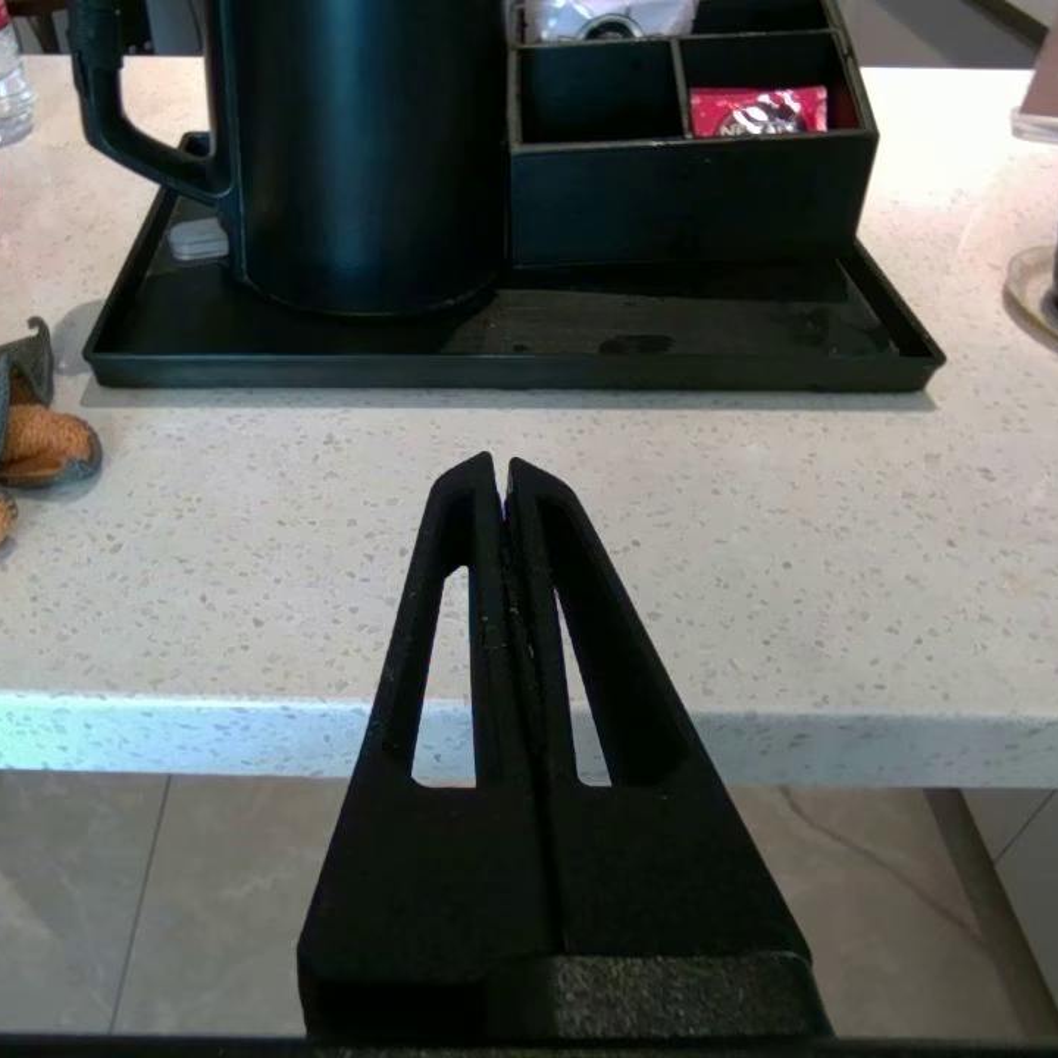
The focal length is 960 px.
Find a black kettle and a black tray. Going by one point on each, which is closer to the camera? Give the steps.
Black kettle: at (348, 178), depth ≈ 39.8 cm
Black tray: at (779, 325), depth ≈ 44.3 cm
Comparison: 39.8 < 44.3
Closer to the camera: black kettle
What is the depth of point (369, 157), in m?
0.393
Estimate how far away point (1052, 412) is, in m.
0.401
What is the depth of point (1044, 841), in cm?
103.6
